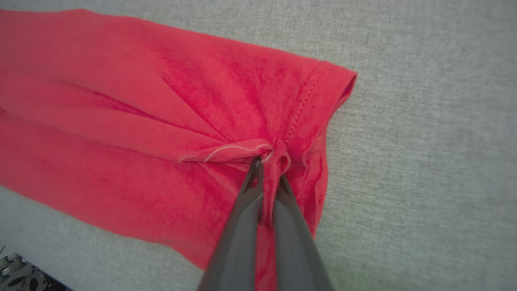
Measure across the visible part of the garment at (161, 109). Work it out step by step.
Actual span ≈ 13.2 cm
Endpoints: (131, 236), (181, 29)
Span in the image = √((181 - 131)² + (236 - 29)²) = 213 px
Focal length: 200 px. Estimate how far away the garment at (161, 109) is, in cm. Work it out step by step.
Distance = focal length · actual span / span in the image = 200 · 13.2 / 213 = 12.4 cm
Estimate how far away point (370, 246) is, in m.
0.09
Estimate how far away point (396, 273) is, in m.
0.09
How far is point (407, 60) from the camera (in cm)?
10.0
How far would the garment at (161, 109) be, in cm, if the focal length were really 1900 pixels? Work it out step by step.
Distance = focal length · actual span / span in the image = 1900 · 13.2 / 213 = 117.7 cm
